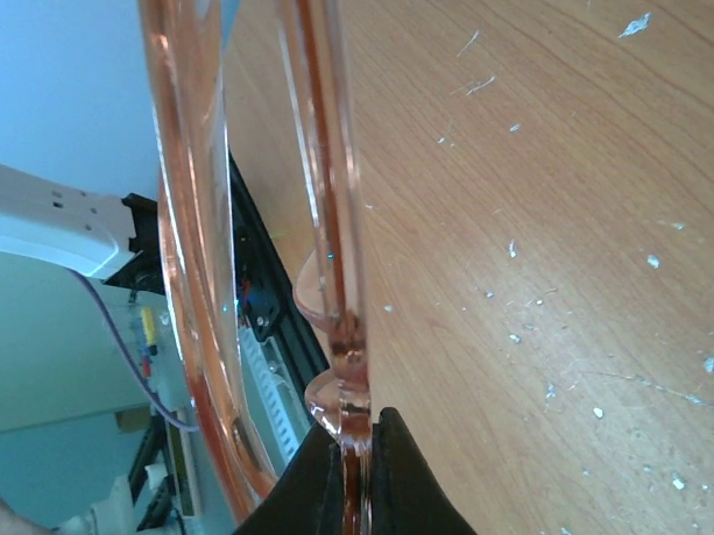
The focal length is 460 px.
Next, the distance between the spot at pixel x=471, y=50 and the spot at pixel x=548, y=321.
A. 169 mm B. 71 mm C. 46 mm D. 110 mm
A. 169 mm
Could you estimate how far the spot at pixel x=257, y=387 is from the camera?
A. 773 mm B. 516 mm
B. 516 mm
Is the spot at pixel x=471, y=50 nearer to the point the photo was taken from than the spot at pixel x=560, y=226?
A. Yes B. No
B. No
How far does the camera sit from the spot at pixel x=548, y=321?
A. 419 mm B. 247 mm C. 146 mm
B. 247 mm
